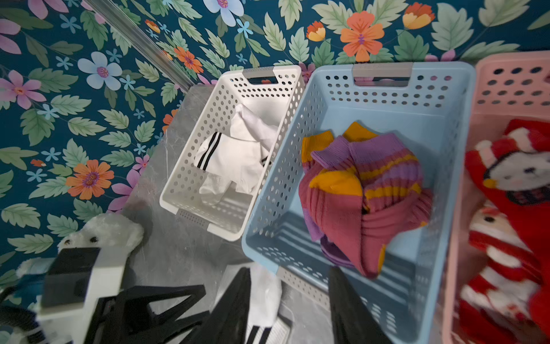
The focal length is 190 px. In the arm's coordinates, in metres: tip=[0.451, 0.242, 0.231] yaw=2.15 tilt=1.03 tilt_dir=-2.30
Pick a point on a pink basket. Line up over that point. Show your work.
Pink basket: pixel (506, 89)
Going straight down, the gripper lands at: (345, 281)
Offset right in the image: about 0.228 m
Offset up in the image: about 0.195 m
Image right, in the arm's axes = (cos(yaw), sin(yaw)) = (cos(2.15), sin(2.15)) = (-0.547, 0.837)
Image up, in the arm's axes = (-sin(yaw), cos(yaw)) = (-0.837, -0.547)
Move = offset right * image right + offset up * image up = 0.228 * (-0.547, 0.837) + 0.195 * (-0.837, -0.547) = (-0.288, 0.084) m
Goal = tip + move = (0.451, 0.242) + (-0.288, 0.084) = (0.163, 0.326) m
Distance to move = sqrt((-0.288)^2 + 0.084^2) = 0.300 m
Lined up before moving (within 0.02 m)? 0.300 >= 0.02, so no
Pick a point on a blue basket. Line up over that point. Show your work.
Blue basket: pixel (386, 98)
Going straight down, the gripper lands at: (345, 281)
Offset right in the image: about 0.105 m
Offset up in the image: about 0.242 m
Image right, in the arm's axes = (cos(yaw), sin(yaw)) = (cos(2.15), sin(2.15)) = (-0.547, 0.837)
Image up, in the arm's axes = (-sin(yaw), cos(yaw)) = (-0.837, -0.547)
Move = offset right * image right + offset up * image up = 0.105 * (-0.547, 0.837) + 0.242 * (-0.837, -0.547) = (-0.260, -0.044) m
Goal = tip + move = (0.451, 0.242) + (-0.260, -0.044) = (0.191, 0.198) m
Distance to move = sqrt((-0.260)^2 + (-0.044)^2) = 0.264 m
Lined up before moving (within 0.02 m)? 0.264 >= 0.02, so no
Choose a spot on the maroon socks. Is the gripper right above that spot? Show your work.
Maroon socks: pixel (357, 193)
Going straight down, the gripper lands at: (345, 281)
Offset right in the image: about 0.035 m
Offset up in the image: about 0.090 m
Image right, in the arm's axes = (cos(yaw), sin(yaw)) = (cos(2.15), sin(2.15)) = (-0.547, 0.837)
Image up, in the arm's axes = (-sin(yaw), cos(yaw)) = (-0.837, -0.547)
Move = offset right * image right + offset up * image up = 0.035 * (-0.547, 0.837) + 0.090 * (-0.837, -0.547) = (-0.094, -0.020) m
Goal = tip + move = (0.451, 0.242) + (-0.094, -0.020) = (0.357, 0.222) m
Distance to move = sqrt((-0.094)^2 + (-0.020)^2) = 0.096 m
Lined up (within 0.02 m)? 0.096 >= 0.02, so no
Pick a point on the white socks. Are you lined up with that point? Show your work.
White socks: pixel (235, 158)
Going straight down, the gripper lands at: (345, 281)
Offset right in the image: about -0.169 m
Offset up in the image: about 0.191 m
Image right, in the arm's axes = (cos(yaw), sin(yaw)) = (cos(2.15), sin(2.15)) = (-0.547, 0.837)
Image up, in the arm's axes = (-sin(yaw), cos(yaw)) = (-0.837, -0.547)
Move = offset right * image right + offset up * image up = -0.169 * (-0.547, 0.837) + 0.191 * (-0.837, -0.547) = (-0.067, -0.246) m
Goal = tip + move = (0.451, 0.242) + (-0.067, -0.246) = (0.384, -0.004) m
Distance to move = sqrt((-0.067)^2 + (-0.246)^2) = 0.255 m
Lined up (within 0.02 m)? 0.255 >= 0.02, so no
